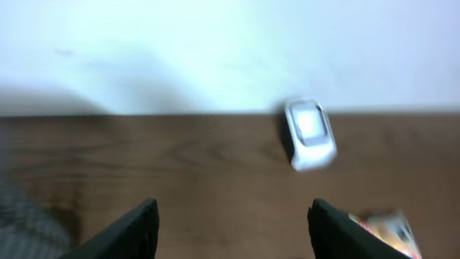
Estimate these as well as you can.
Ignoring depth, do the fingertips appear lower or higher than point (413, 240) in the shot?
higher
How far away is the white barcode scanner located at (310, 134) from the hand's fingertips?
407mm
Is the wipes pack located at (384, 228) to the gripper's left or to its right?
right
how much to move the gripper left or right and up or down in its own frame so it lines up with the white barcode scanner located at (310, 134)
159mm to the right; 142mm down
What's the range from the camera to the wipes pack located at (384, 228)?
400mm
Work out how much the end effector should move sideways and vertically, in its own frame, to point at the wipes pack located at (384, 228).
266mm to the right; 257mm down
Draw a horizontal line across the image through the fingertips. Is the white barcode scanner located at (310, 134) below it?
no
